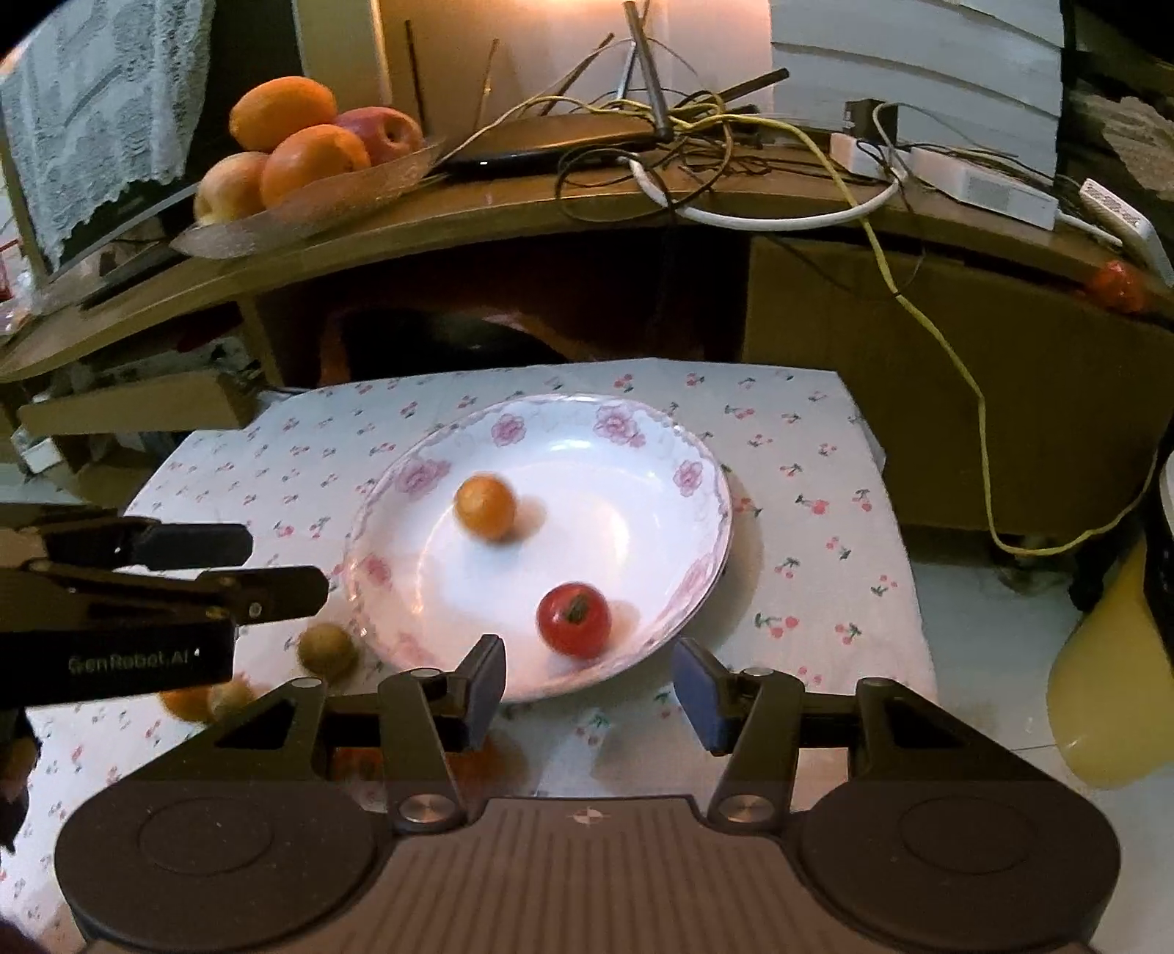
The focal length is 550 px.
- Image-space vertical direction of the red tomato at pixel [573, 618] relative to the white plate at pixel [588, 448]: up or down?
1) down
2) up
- 1) down
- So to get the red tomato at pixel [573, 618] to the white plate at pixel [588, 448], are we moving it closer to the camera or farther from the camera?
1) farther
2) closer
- 1) farther
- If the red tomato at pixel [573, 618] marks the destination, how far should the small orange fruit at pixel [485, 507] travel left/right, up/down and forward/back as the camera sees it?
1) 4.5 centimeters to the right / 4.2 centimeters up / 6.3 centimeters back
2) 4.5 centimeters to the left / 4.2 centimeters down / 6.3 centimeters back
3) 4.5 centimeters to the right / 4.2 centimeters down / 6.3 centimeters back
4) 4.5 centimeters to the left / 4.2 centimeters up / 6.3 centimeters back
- 3) 4.5 centimeters to the right / 4.2 centimeters down / 6.3 centimeters back
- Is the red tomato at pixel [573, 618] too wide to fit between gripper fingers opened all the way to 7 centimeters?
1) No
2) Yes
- 1) No
